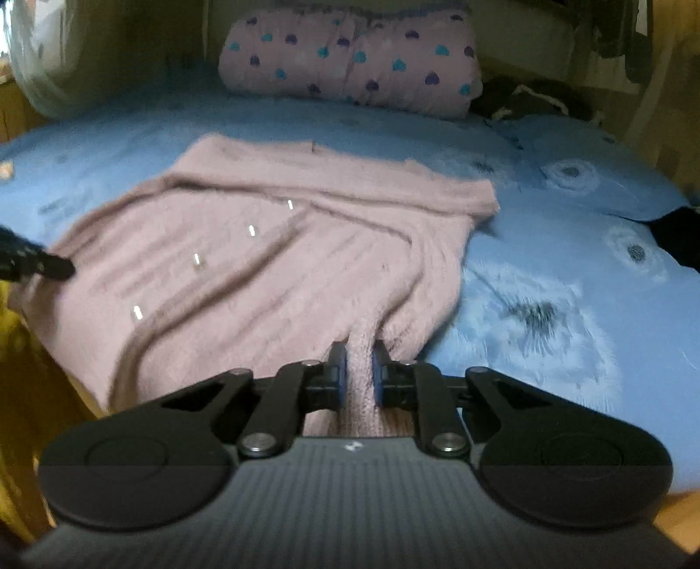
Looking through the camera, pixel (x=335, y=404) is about 3.6 inches away.
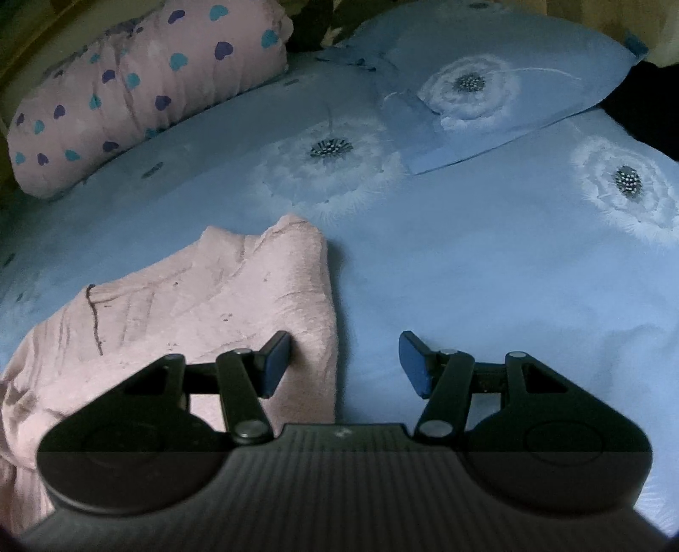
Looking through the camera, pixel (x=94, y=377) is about 7.3 inches away.
